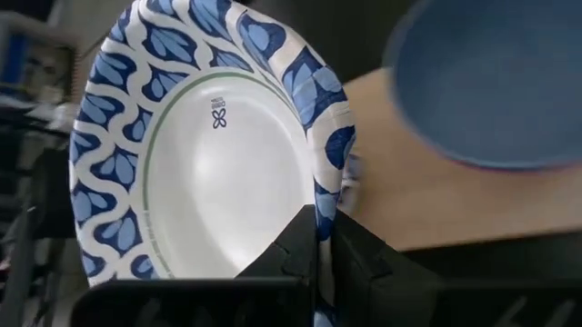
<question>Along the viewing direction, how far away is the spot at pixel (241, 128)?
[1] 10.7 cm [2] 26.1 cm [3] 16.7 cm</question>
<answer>3</answer>
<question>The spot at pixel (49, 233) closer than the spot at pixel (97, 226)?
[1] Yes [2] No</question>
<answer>2</answer>
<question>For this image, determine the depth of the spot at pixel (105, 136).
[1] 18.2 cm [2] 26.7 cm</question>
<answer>1</answer>
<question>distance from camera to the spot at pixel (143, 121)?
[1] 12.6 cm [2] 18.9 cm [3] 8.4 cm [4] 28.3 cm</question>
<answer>2</answer>
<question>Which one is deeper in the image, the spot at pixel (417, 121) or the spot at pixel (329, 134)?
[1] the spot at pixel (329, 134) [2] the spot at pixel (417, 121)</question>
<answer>2</answer>
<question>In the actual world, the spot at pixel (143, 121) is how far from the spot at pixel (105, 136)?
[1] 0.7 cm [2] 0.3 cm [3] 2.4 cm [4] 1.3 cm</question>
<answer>3</answer>
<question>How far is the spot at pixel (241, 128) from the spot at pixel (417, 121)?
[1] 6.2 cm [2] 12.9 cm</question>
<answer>2</answer>
